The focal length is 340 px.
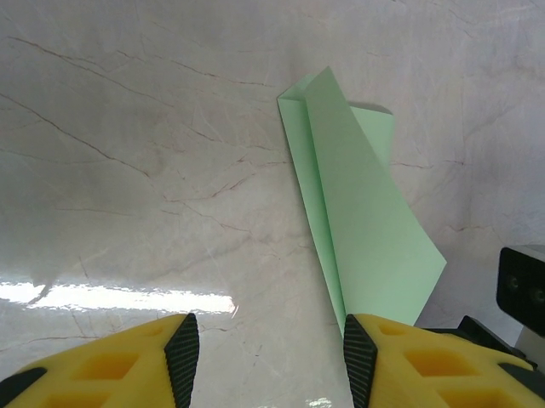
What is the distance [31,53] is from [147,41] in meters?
0.035

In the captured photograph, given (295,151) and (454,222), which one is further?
(454,222)

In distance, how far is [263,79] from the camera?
0.139 m

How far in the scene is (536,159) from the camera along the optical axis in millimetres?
292

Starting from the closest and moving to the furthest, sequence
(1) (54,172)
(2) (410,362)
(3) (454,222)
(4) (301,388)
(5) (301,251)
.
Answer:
(2) (410,362)
(1) (54,172)
(5) (301,251)
(4) (301,388)
(3) (454,222)

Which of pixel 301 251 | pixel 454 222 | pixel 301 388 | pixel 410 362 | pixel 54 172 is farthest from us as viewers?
pixel 454 222

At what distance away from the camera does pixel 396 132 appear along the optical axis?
0.189m

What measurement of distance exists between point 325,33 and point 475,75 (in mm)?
127

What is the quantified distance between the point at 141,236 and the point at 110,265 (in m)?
0.015

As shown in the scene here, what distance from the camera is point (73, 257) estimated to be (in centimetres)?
11.8

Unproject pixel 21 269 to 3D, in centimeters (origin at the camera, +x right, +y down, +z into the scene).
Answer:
(-8.2, 2.2, 11.1)

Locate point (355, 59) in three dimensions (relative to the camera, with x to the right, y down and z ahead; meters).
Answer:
(0.042, -0.071, 0.161)

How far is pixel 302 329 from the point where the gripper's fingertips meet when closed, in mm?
105

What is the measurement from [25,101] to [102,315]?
0.080 m

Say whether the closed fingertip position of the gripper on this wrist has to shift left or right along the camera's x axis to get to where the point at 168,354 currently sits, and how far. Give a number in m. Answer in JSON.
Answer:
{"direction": "left", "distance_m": 0.022}

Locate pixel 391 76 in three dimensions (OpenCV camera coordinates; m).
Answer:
(0.065, -0.068, 0.176)

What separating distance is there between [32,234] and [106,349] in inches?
2.47

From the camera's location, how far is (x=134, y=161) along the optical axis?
0.396 feet

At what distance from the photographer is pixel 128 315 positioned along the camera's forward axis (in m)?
0.134

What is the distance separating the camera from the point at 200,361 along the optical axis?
158mm

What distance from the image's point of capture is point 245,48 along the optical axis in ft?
0.431

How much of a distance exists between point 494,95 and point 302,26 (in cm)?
17.0

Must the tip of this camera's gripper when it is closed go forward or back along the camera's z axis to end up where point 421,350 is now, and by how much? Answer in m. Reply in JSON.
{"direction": "back", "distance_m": 0.023}

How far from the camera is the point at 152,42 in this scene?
11.4 cm

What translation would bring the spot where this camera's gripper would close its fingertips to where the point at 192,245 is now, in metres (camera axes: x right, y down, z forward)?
(-0.032, -0.018, 0.048)

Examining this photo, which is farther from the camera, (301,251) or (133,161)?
(301,251)
